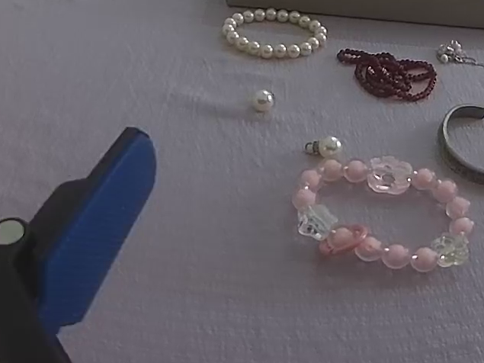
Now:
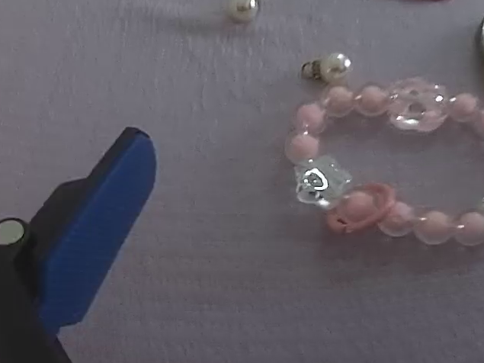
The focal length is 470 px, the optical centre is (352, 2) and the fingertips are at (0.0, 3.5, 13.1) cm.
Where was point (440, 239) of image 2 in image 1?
[400, 265]
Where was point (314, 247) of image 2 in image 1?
[310, 267]
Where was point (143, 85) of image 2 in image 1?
[188, 150]
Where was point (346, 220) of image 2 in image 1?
[332, 245]
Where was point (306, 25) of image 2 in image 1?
[309, 118]
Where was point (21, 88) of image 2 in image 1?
[90, 145]
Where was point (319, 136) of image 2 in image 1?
[316, 192]
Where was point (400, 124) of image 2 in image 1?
[375, 189]
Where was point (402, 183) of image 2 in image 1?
[375, 227]
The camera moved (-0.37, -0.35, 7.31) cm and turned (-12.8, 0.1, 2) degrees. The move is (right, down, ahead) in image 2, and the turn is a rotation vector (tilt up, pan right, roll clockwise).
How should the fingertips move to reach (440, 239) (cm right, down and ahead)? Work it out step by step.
Same point in image 1: (400, 265)
Lens distortion: too large to triangulate
Depth ~ 13.6 cm
Right of the camera ~ 2.8 cm
Down from the camera ~ 7.7 cm
From the fingertips = (right, down, depth) - fingertips = (2.8, 7.7, 13.6) - (0.0, 3.5, 13.1) = (2.8, 4.2, 0.5) cm
Between the fingers? no
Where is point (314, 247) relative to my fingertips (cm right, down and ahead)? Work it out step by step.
Same point in image 1: (310, 267)
Lens distortion: too large to triangulate
Depth ~ 13.5 cm
Right of the camera ~ -1.2 cm
Down from the camera ~ 7.8 cm
From the fingertips = (right, down, depth) - fingertips = (-1.2, 7.8, 13.5) - (0.0, 3.5, 13.1) = (-1.2, 4.3, 0.4) cm
Between the fingers? no
